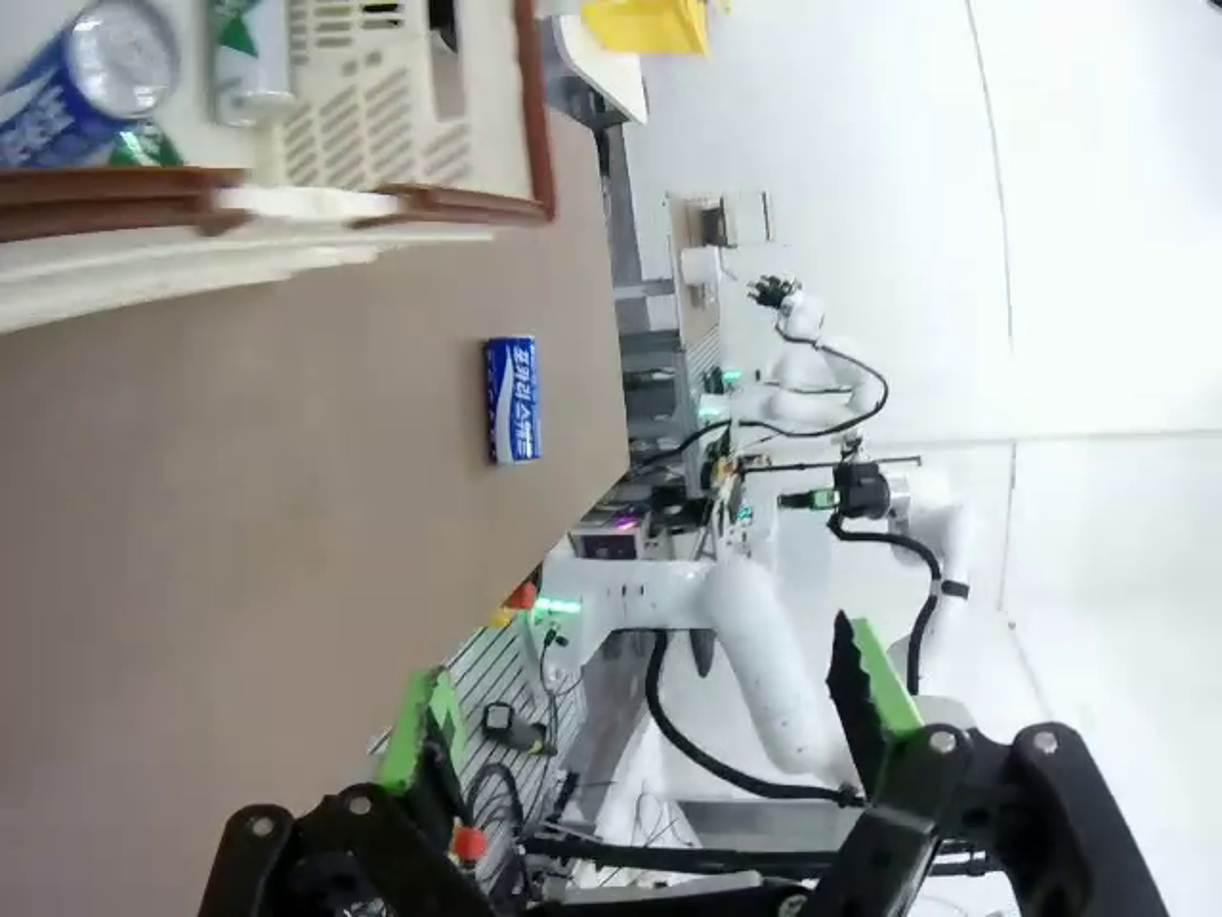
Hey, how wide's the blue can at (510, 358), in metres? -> 0.052 m
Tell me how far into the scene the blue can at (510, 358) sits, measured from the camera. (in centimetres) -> 69.8 cm
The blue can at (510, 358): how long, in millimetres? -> 130 mm
